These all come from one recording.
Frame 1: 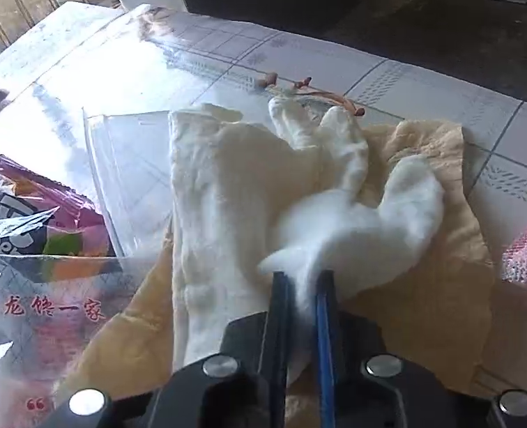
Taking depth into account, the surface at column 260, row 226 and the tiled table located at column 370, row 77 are 163 millimetres apart.
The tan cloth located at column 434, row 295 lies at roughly 142 millimetres from the camera.
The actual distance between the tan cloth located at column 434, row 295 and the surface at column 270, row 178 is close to 73 millimetres.
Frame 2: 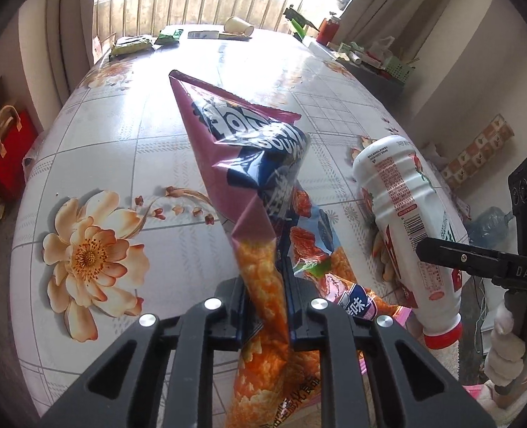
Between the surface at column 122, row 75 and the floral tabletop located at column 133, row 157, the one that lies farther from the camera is the surface at column 122, row 75.
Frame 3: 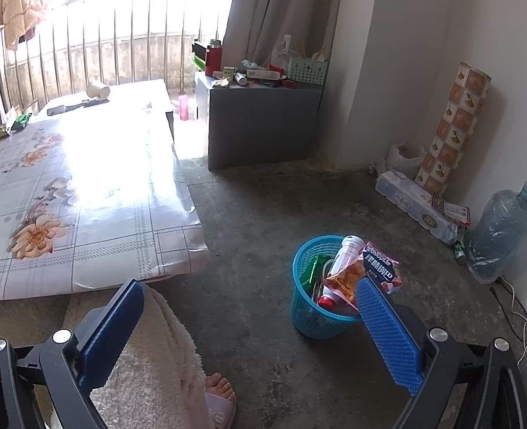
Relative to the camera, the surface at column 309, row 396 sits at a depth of 575 millimetres.
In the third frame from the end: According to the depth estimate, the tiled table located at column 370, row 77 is 260 millimetres from the camera.
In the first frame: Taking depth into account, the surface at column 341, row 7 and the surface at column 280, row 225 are 1239 millimetres apart.
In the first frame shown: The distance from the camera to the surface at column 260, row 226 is 144 millimetres.
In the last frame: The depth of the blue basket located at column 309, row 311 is 594 millimetres.
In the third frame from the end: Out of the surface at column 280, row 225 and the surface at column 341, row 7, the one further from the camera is the surface at column 341, row 7.
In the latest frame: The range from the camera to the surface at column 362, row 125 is 1286 millimetres.
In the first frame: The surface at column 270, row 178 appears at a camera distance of 159 millimetres.
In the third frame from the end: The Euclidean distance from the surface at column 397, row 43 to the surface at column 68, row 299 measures 1133 millimetres.
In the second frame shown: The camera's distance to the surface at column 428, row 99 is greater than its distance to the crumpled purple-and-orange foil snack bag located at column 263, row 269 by 801 millimetres.
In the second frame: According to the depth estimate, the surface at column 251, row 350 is 73 millimetres from the camera.
